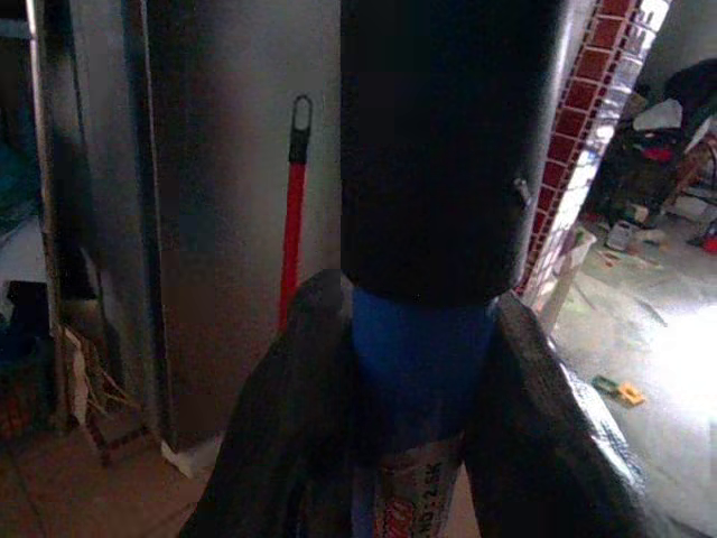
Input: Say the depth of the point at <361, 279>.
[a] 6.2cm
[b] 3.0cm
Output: a
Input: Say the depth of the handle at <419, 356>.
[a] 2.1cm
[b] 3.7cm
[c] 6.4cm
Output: c
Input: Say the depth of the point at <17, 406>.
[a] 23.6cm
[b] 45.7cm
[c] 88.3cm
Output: c
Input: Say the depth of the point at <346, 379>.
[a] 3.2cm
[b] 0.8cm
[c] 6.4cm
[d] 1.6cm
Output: c
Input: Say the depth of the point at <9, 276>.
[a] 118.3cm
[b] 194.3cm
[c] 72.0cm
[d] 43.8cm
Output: c
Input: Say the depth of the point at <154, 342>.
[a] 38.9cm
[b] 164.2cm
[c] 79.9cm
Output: c
